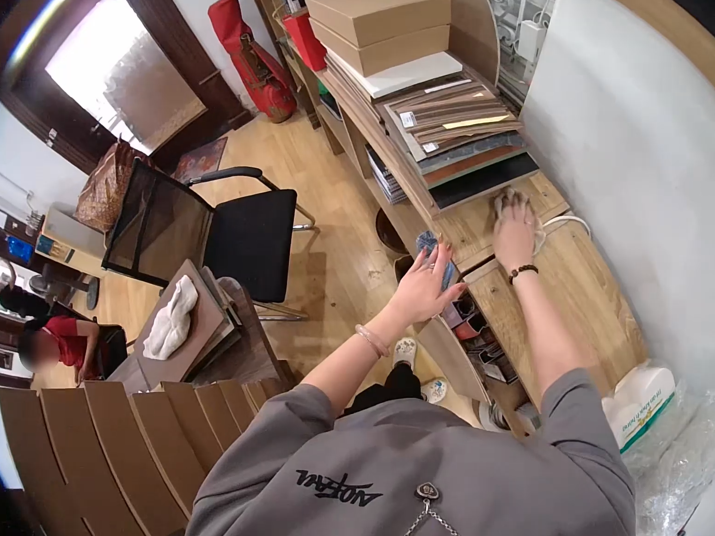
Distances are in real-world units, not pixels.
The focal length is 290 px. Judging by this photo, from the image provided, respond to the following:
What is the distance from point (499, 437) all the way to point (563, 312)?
316 mm

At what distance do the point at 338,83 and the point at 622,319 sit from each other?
0.912 m

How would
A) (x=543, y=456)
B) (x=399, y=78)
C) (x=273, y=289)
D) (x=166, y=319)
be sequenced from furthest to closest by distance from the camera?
(x=273, y=289)
(x=166, y=319)
(x=399, y=78)
(x=543, y=456)

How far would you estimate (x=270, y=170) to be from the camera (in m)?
1.902

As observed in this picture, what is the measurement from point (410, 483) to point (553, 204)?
0.570m

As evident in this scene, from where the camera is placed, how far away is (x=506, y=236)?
17.88 inches

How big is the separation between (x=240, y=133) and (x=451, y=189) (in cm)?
228.8

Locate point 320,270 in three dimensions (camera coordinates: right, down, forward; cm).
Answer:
(-20.5, 1.3, 156.8)

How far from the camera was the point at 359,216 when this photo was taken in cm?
160.4

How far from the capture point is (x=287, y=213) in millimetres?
1099

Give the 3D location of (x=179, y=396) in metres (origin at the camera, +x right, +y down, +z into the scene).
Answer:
(-0.279, 0.187, 0.338)

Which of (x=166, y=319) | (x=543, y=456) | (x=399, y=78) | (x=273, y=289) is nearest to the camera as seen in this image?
(x=543, y=456)

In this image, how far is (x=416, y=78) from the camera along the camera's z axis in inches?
17.94

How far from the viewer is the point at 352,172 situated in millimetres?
1660

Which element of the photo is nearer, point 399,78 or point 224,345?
point 399,78

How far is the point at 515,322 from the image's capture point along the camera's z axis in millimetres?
438

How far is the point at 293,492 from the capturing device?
0.164m

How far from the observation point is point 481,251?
0.492 metres

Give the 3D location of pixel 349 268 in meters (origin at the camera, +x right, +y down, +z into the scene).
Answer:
(-0.043, 0.003, 1.549)

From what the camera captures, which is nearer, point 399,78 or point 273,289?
point 399,78

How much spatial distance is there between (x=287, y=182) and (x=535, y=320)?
179.5 centimetres

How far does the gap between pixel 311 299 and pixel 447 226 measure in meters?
1.146
